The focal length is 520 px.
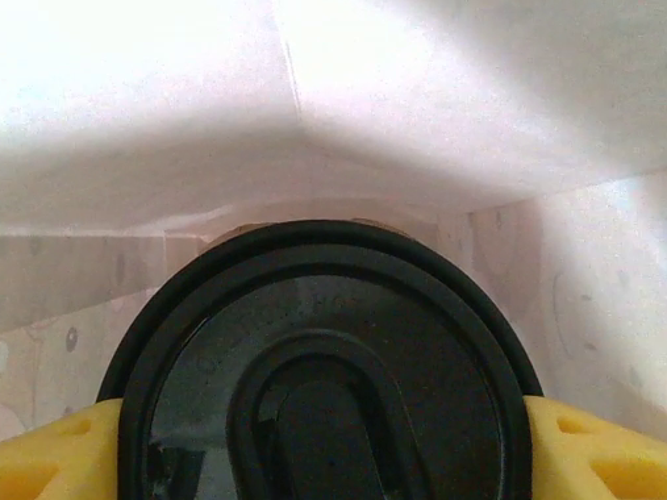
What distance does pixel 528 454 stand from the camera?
0.087m

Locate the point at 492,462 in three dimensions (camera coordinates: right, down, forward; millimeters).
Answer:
(26, 34, 84)

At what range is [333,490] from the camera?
0.260 feet

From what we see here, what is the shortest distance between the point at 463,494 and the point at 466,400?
0.015 meters

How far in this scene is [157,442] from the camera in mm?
82

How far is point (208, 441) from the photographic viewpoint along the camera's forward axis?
0.082m

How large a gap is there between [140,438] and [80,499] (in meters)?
0.013

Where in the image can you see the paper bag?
[428, 74]

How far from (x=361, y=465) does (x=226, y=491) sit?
0.022m

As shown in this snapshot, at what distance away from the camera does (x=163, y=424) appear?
0.083 m

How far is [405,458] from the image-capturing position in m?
0.082

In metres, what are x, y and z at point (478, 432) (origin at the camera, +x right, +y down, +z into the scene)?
(0.023, 0.029, 0.085)

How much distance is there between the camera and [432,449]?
84mm

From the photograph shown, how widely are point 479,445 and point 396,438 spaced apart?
0.047ft

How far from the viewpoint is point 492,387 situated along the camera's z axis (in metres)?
0.086
